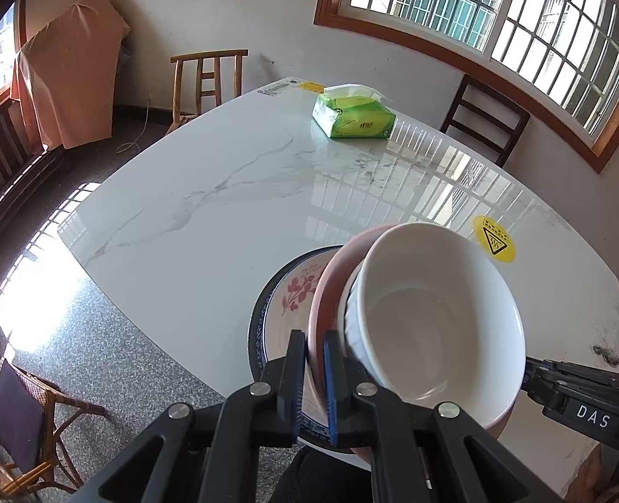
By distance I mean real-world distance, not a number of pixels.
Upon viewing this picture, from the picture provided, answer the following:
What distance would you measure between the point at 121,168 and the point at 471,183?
0.65 meters

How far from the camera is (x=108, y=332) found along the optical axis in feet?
2.64

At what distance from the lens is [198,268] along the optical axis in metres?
0.26

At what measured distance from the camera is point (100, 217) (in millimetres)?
286

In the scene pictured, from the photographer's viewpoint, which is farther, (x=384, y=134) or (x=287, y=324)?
(x=384, y=134)

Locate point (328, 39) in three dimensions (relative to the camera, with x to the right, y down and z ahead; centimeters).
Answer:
(7.9, -96.1, 90.9)

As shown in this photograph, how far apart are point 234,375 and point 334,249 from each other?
14.8 centimetres

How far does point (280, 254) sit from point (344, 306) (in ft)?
0.59

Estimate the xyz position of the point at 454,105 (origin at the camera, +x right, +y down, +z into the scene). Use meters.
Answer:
(0.598, -0.621, 0.869)

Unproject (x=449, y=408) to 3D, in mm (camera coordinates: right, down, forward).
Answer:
(41, 46, 60)

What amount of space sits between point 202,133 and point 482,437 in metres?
0.52

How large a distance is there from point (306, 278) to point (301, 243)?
69 millimetres

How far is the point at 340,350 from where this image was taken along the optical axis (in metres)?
0.10

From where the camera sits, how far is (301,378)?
0.09 metres

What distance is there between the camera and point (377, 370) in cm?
8.7

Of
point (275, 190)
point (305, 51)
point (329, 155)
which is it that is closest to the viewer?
point (275, 190)

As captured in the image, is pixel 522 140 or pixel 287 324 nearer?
pixel 287 324

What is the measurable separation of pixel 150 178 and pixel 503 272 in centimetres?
55.2

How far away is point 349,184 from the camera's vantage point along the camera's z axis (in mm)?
374

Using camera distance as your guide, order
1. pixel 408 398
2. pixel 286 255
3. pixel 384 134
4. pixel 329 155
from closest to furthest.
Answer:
pixel 408 398 < pixel 286 255 < pixel 329 155 < pixel 384 134

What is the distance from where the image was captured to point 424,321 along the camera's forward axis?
0.473 ft

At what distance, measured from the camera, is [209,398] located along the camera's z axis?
2.463ft

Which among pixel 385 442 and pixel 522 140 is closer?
pixel 385 442
